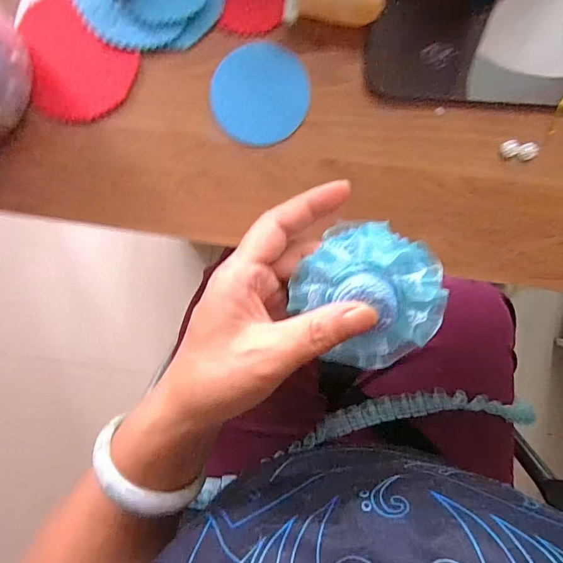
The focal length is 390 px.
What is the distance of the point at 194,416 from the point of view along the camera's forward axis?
0.650ft

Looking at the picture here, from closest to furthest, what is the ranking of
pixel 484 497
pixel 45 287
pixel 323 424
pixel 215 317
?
pixel 215 317
pixel 484 497
pixel 323 424
pixel 45 287

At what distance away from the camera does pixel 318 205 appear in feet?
0.68

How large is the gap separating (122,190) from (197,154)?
5.2 cm

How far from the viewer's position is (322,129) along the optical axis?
9.46 inches

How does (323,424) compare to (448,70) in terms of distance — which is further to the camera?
(323,424)

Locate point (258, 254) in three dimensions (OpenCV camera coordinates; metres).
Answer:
(-0.012, -0.014, 0.199)

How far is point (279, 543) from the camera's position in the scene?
0.705 ft

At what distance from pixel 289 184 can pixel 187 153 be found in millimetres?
65

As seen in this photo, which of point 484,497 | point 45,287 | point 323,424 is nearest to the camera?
point 484,497

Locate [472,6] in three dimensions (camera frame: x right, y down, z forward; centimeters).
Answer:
(11.1, -15.9, 22.8)

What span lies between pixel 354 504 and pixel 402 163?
208 millimetres

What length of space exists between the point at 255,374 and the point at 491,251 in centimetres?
16.9

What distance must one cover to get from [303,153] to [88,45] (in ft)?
0.46

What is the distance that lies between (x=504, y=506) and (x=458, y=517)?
2.9 cm

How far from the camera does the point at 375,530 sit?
22.2 centimetres

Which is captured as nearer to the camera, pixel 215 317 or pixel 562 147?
pixel 215 317

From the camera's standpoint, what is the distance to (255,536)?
21.8 centimetres

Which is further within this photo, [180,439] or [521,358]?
[521,358]

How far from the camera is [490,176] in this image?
0.797 ft

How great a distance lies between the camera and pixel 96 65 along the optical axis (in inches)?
9.18

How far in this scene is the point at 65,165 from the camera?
0.24 meters

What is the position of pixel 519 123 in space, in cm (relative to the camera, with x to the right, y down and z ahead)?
(14.5, -9.6, 24.0)
